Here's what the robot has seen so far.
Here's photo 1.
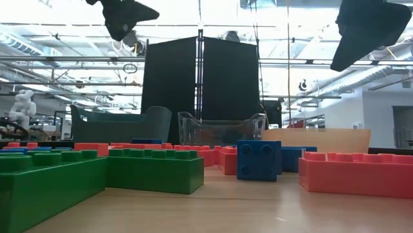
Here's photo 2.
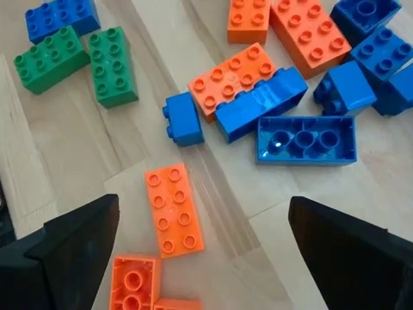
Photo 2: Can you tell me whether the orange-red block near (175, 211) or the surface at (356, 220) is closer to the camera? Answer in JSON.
{"estimate": "surface at (356, 220)"}
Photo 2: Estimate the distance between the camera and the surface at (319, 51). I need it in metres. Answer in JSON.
{"estimate_m": 0.213}
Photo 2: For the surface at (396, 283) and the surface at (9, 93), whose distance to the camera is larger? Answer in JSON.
{"estimate": "surface at (9, 93)"}
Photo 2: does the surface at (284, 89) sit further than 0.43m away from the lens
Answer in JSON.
{"estimate": false}
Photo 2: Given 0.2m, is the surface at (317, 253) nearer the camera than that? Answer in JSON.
{"estimate": true}
